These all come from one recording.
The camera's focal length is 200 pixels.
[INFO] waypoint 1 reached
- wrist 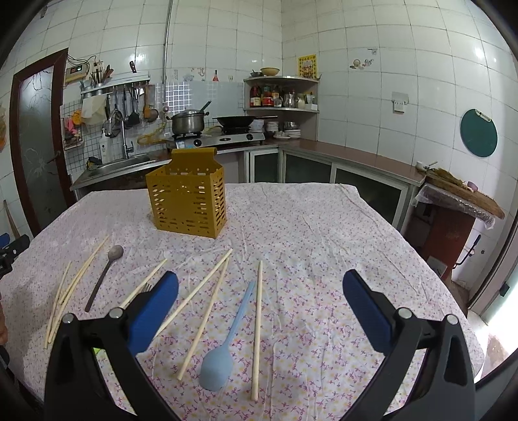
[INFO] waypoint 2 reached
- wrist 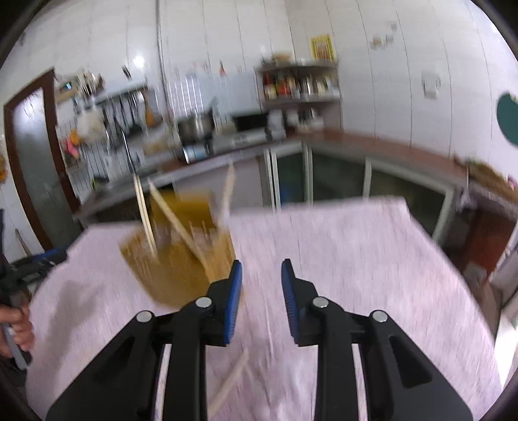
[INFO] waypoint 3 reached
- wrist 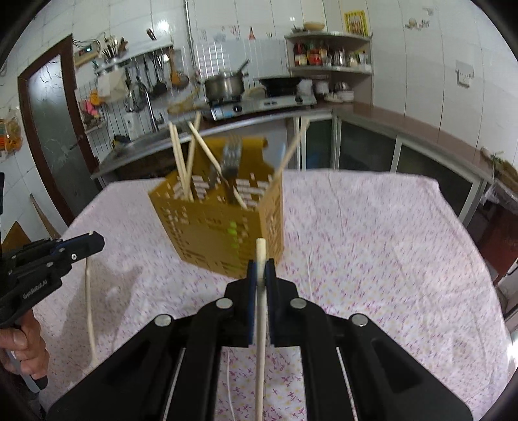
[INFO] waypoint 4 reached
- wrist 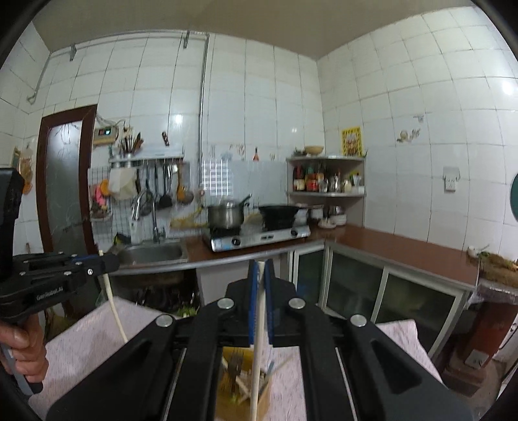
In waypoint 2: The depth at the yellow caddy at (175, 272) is 8.2 inches.
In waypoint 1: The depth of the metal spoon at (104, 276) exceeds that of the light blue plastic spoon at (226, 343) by 2.7 inches.
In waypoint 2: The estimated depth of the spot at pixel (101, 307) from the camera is 10.8 inches.
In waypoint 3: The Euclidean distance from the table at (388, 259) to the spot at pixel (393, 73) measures 65.3 inches.
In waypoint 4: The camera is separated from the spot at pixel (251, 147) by 67.3 inches.
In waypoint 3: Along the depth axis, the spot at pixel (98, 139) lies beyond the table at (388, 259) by 32.4 inches.
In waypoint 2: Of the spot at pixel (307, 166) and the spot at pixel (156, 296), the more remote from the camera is the spot at pixel (307, 166).
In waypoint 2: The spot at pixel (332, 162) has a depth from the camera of 49.0 inches.
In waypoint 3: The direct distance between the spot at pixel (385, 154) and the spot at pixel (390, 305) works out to 42.8 inches.
